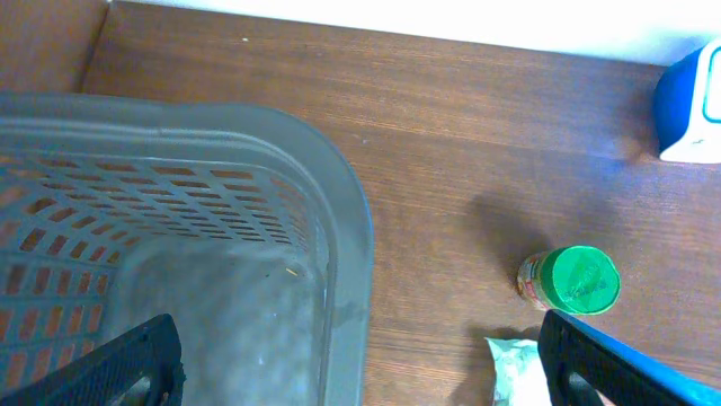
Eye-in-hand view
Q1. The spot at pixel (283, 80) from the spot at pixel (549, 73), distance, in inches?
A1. 14.5

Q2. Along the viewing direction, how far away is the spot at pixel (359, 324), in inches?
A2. 6.2

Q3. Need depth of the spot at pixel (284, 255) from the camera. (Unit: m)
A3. 0.423

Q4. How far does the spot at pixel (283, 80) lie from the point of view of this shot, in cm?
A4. 50.1

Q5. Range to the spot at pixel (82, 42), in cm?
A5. 49.3

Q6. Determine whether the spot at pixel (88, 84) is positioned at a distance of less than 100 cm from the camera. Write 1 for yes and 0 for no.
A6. 1

